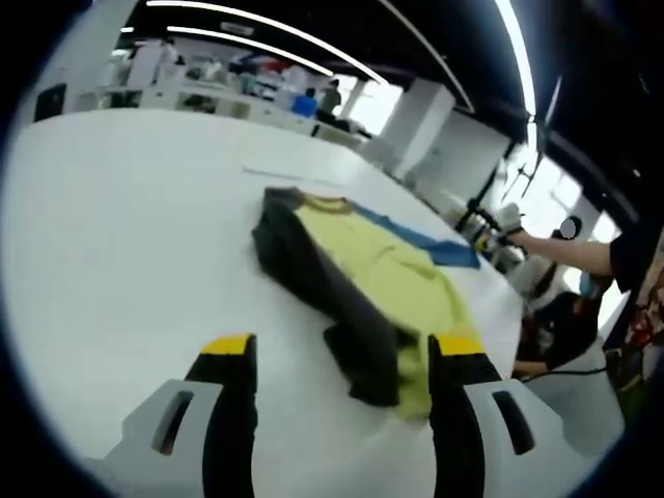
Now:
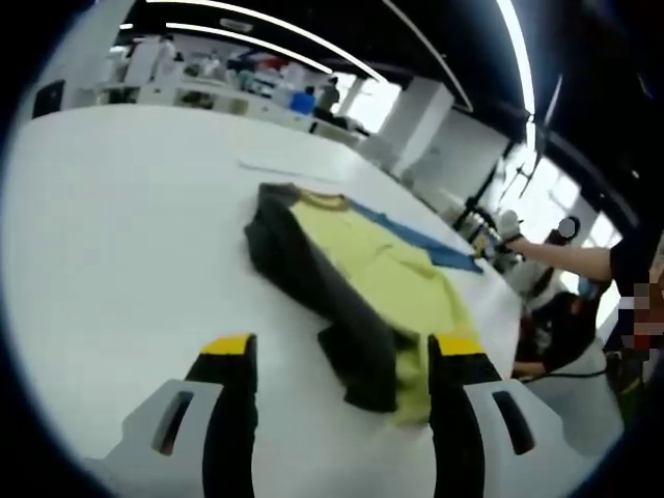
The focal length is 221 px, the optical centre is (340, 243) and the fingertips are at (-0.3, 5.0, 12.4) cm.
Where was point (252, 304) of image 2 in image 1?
[259, 305]
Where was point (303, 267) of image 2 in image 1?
[309, 270]
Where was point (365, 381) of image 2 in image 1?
[369, 377]
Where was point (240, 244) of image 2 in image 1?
[247, 246]
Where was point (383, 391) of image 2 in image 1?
[385, 388]
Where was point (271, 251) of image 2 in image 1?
[277, 254]
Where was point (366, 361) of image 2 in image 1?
[371, 360]
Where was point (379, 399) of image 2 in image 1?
[382, 394]
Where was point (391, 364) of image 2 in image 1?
[393, 361]
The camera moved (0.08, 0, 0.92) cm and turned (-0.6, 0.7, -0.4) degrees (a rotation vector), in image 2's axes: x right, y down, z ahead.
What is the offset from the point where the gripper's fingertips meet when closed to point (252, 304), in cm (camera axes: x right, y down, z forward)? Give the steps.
Match in image 1: (259, 305)
Lens distortion: small
Without the rotation = (259, 305) rotated by (0.6, -0.7, 0.4) degrees = (256, 302)
Disparity in x = 256 - 252 = 4 px, too small to triangulate
Estimated depth ≈ 17.3 cm
Right of the camera ≈ -7.5 cm
Down from the camera ≈ 5.2 cm
Offset = (right, down, depth) - fingertips = (-7.5, 5.2, 17.3) - (-0.3, 5.0, 12.4) = (-7.2, 0.2, 4.9) cm
Between the fingers? no
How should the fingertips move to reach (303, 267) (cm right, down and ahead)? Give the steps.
Match in image 1: (309, 270)
Lens distortion: small
Without the rotation = (309, 270) rotated by (0.6, -0.7, 0.4) degrees = (306, 267)
Disparity in x = 306 - 303 = 3 px, too small to triangulate
Estimated depth ≈ 19.2 cm
Right of the camera = (x - centre x) · depth / focal length = (303 - 340) · 19.2 / 221 = -3.2 cm
Down from the camera = (y - centre y) · depth / focal length = (267 - 243) · 19.2 / 221 = 2.1 cm
Offset = (right, down, depth) - fingertips = (-3.2, 2.1, 19.2) - (-0.3, 5.0, 12.4) = (-2.9, -2.9, 6.8) cm
Between the fingers? no
